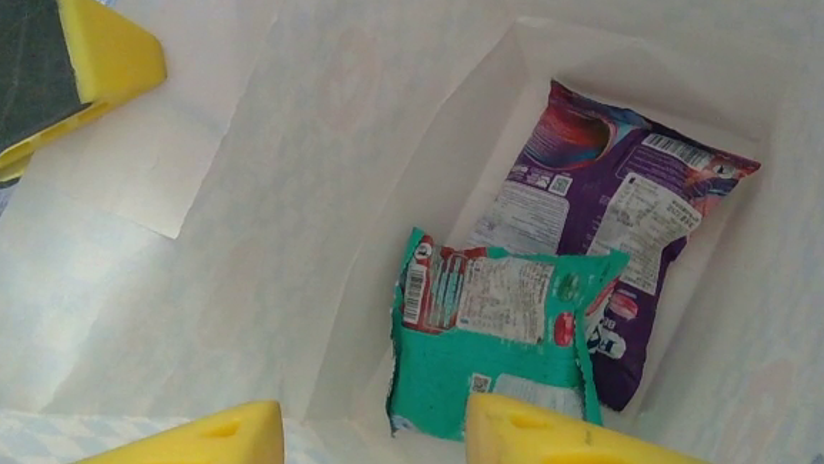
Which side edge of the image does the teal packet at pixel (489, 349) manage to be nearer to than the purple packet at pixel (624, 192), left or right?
left
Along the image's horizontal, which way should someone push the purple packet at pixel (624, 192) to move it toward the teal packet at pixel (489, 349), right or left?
left
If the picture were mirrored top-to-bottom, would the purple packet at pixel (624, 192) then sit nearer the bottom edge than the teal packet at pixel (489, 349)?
yes
